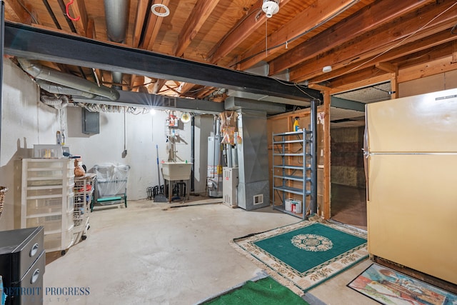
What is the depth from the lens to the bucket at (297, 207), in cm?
430.5
